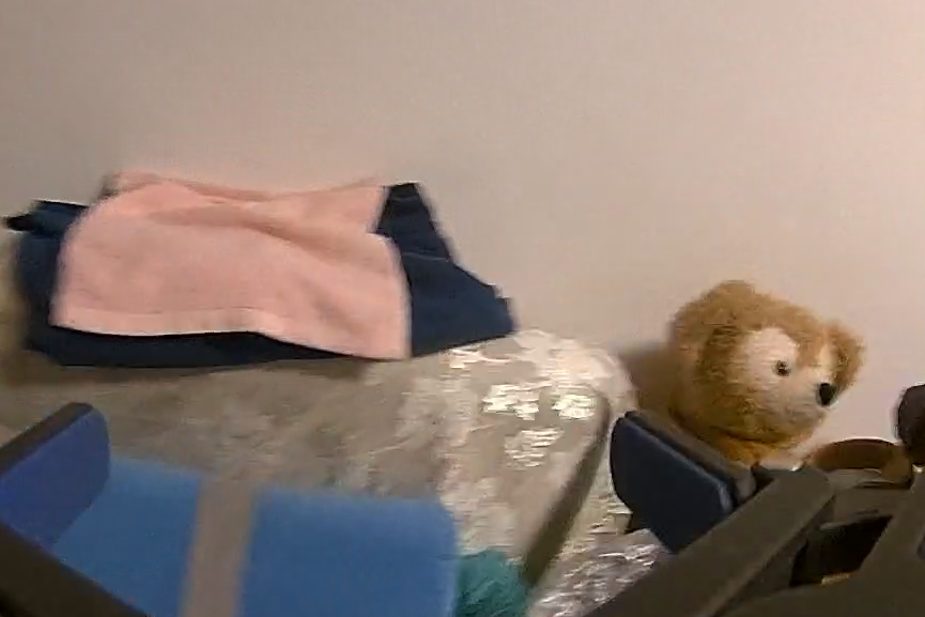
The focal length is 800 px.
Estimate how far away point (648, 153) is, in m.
0.893
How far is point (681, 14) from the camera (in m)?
0.849
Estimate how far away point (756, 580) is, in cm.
6.6
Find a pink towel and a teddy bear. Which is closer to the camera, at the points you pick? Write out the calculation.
Pink towel: pixel (168, 256), depth ≈ 68.6 cm
Teddy bear: pixel (744, 371), depth ≈ 76.4 cm
Depths: 68.6 < 76.4
Answer: pink towel
